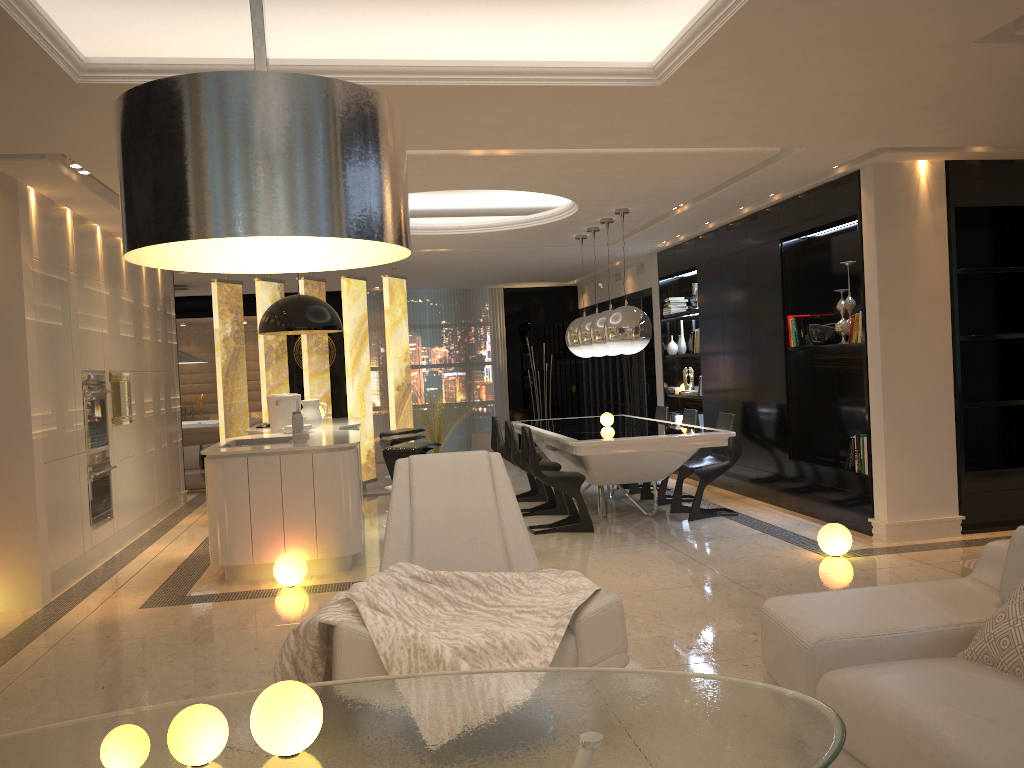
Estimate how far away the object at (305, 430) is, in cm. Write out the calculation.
Endpoints: (282, 430), (314, 430)
Physical size ≈ 26.3 cm
Size in pixels = 314 - 282 = 32 px
Focal length ≈ 890 px
Distance from the camera = focal length * physical size / size in pixels = 890 * 26.3 / 32 = 731.5 cm
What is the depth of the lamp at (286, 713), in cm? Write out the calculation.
Endpoints: (286, 680), (286, 757)
Physical size ≈ 15.6 cm
Size in pixels = 757 - 680 = 77 px
Distance from the camera = focal length * physical size / size in pixels = 890 * 15.6 / 77 = 180.3 cm
